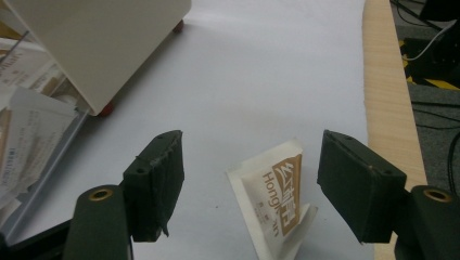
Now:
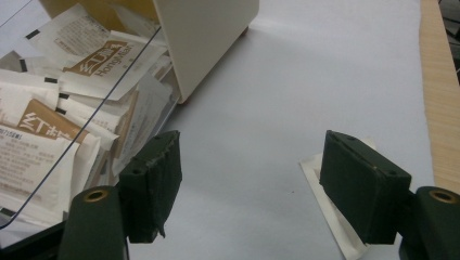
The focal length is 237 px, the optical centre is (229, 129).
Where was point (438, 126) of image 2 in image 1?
[381, 115]
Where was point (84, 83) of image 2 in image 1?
out of view
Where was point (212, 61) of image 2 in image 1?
[131, 64]
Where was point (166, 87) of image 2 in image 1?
[63, 100]
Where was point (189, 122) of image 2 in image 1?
[109, 136]
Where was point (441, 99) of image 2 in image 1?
[384, 85]
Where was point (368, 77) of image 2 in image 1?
[308, 68]
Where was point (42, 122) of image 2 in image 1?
out of view
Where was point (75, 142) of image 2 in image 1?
out of view
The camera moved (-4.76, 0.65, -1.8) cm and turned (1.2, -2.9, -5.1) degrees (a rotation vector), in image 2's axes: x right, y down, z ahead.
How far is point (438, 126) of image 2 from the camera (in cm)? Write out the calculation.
Same point in image 1: (381, 115)
Lens distortion: small
Corrected for the turn = (381, 115) rotated by (-1.2, 2.9, 5.1) degrees = (399, 134)
Disparity in x = 399 − 438 = -39 px
Pixels from centre = 399 − 229 = 170 px
Depth = (focal length × move right − pixels from centre × move ahead) / disparity = (237 × (-4.76) − 170 × (-1.8)) / (-39) = (-1128.12 − (-306)) / (-39) = -822.12 / (-39) = 21.1 cm
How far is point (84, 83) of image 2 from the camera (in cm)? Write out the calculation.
Same point in image 1: out of view, so can't triangulate
Depth ≈ 14.6 cm
